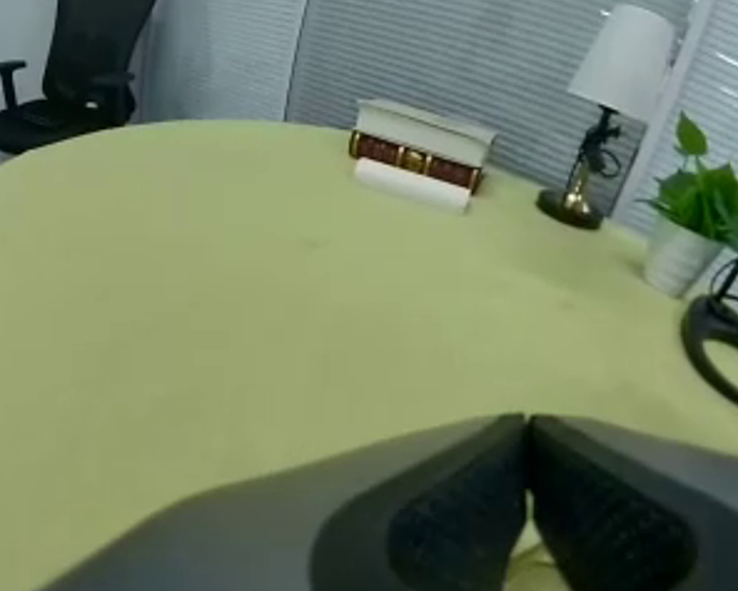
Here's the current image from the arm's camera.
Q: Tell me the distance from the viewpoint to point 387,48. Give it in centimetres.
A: around 94.2 centimetres
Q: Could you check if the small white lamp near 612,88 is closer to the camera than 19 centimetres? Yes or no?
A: no
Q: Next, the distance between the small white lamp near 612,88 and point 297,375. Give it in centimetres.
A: around 56.2 centimetres
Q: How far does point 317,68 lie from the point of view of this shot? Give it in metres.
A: around 1.107 metres
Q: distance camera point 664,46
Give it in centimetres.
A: around 37.3 centimetres
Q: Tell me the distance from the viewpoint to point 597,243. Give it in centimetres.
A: around 51.6 centimetres
